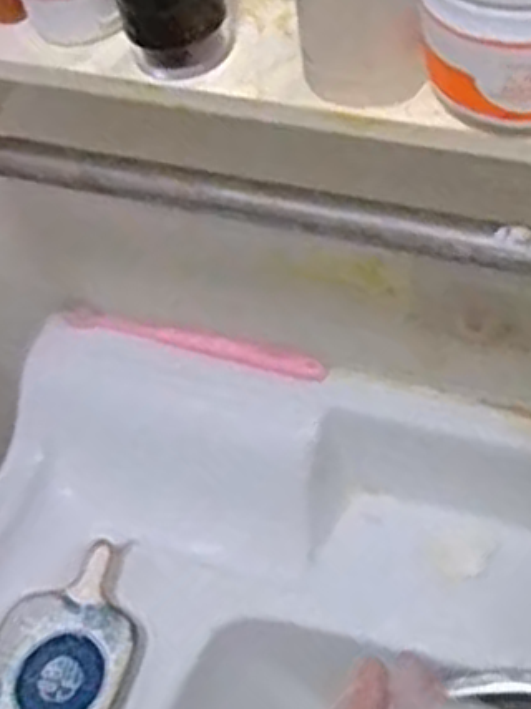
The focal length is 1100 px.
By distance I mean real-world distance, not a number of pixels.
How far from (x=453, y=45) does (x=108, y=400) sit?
1.452ft

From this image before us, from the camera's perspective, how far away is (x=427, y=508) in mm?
684

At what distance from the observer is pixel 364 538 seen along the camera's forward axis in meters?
0.69

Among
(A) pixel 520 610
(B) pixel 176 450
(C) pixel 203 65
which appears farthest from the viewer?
(B) pixel 176 450

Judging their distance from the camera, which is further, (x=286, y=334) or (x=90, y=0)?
(x=286, y=334)

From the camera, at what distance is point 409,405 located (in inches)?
27.16

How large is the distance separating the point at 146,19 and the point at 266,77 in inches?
1.87

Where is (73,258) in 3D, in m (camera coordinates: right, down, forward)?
(-0.129, -0.067, 0.764)

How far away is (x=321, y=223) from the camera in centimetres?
44.8

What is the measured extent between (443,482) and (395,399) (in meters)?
0.06

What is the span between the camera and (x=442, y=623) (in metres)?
0.67

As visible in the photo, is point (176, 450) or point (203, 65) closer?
point (203, 65)

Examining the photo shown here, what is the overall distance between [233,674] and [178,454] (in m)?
0.13

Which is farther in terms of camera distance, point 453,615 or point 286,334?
point 286,334

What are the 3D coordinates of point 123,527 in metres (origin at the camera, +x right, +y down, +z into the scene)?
(-0.084, 0.101, 0.712)

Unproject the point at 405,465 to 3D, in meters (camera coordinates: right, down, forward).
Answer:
(0.087, 0.067, 0.690)

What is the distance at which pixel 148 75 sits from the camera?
41.3 cm

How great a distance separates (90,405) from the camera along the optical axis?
2.398 ft

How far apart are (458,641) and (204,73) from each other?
39.5 cm

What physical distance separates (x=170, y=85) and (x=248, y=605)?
15.03 inches

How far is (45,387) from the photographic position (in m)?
0.74

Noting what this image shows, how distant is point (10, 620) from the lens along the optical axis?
69.7 cm

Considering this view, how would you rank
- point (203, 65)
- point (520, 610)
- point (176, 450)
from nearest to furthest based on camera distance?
1. point (203, 65)
2. point (520, 610)
3. point (176, 450)
